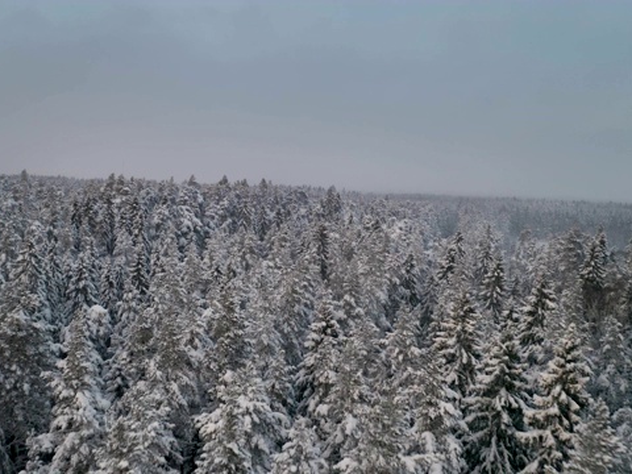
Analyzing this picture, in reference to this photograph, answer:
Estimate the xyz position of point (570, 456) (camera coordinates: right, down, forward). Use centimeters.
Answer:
(1067, 920, 2114)

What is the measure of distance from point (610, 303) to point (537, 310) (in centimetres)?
2227

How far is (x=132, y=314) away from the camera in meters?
37.5

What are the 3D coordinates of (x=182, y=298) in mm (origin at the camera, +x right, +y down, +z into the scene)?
(-8993, 4121, 33005)

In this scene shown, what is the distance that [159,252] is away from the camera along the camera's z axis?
4914 cm

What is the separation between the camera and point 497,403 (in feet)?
76.4

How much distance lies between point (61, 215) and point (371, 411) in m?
59.0

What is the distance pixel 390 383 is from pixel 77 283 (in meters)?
28.4

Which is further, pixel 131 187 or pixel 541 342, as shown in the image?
pixel 131 187

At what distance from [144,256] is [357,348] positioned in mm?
30347

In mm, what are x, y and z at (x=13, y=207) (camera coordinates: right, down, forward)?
(-41759, -4075, 67117)

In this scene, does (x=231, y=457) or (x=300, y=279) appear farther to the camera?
(x=300, y=279)

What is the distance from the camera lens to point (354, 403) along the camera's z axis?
22253 mm

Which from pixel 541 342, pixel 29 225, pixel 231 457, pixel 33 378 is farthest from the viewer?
pixel 29 225

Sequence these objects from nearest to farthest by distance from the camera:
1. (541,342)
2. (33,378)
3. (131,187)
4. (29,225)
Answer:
(33,378) < (541,342) < (29,225) < (131,187)

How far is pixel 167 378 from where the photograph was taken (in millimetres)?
25728

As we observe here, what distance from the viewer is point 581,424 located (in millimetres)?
19991

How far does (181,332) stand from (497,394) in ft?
54.1

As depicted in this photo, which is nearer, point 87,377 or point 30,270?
point 87,377

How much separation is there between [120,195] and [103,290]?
104 feet

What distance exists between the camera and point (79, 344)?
21.9 m

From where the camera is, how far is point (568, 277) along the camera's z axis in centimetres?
5816

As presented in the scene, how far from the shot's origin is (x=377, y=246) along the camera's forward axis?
47.9m
